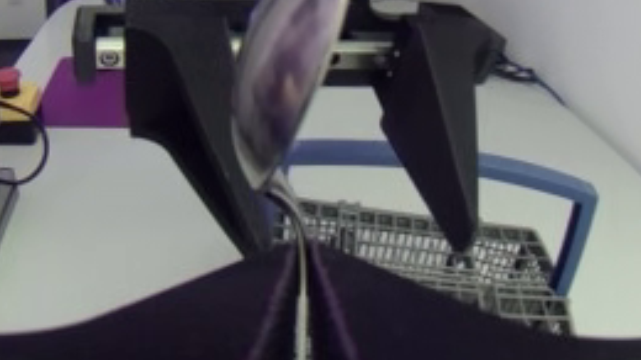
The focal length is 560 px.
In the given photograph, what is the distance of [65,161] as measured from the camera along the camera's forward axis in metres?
0.645

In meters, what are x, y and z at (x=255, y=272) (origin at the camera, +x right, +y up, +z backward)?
(-0.010, -0.015, -0.087)

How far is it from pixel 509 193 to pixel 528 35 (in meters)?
0.503

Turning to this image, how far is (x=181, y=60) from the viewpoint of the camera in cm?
15.9

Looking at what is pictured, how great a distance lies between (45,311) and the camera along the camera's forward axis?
45.0 cm

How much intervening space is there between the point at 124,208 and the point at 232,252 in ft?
0.448

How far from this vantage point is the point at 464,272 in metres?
0.389

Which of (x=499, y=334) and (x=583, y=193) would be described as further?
(x=583, y=193)

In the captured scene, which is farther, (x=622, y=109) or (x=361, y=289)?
(x=622, y=109)

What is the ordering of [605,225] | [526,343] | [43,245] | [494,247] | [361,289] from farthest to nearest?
1. [605,225]
2. [43,245]
3. [494,247]
4. [361,289]
5. [526,343]

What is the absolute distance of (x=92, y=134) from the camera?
709 mm

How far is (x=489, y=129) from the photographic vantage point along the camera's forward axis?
33.92 inches

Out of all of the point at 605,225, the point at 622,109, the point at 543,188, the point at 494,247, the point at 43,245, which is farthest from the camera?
the point at 622,109

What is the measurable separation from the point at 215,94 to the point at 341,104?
2.410ft

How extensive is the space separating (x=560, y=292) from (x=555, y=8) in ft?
2.547

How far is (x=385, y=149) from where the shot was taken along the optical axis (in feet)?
1.100

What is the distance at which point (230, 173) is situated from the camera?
14.8 cm

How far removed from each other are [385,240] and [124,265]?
0.261 metres

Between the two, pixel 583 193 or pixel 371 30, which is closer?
pixel 371 30

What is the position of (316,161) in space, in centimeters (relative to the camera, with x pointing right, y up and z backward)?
(-0.2, 1.1, -33.0)

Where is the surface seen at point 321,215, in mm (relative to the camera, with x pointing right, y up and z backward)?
(1, -28, -433)

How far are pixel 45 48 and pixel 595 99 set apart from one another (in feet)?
3.292

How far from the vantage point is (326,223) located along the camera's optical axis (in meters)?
0.424
